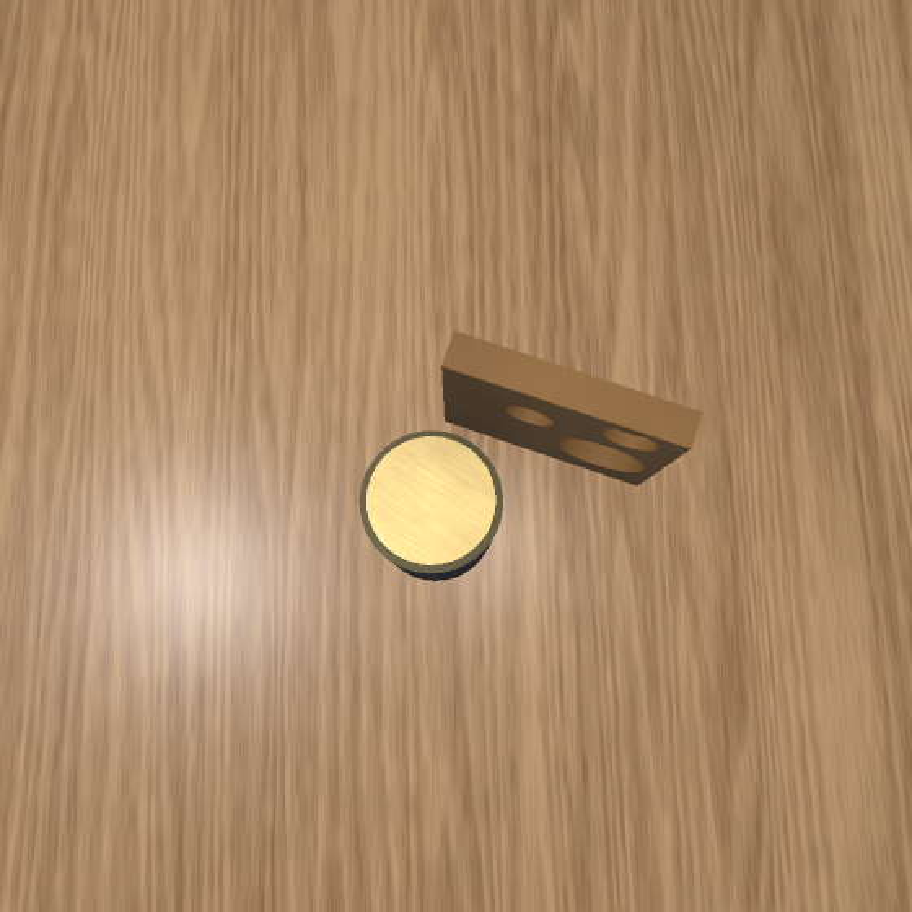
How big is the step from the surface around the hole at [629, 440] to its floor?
Roughly 0.7cm
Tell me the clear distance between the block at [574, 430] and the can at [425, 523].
Roughly 2.8cm
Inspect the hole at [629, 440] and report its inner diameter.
Roughly 3.1cm
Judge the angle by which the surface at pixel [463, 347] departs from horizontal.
Roughly 0 degrees
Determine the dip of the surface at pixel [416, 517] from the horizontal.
Roughly 0 degrees
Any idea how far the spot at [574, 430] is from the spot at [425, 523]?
Roughly 10.0cm
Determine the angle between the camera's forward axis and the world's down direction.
Roughly 11 degrees
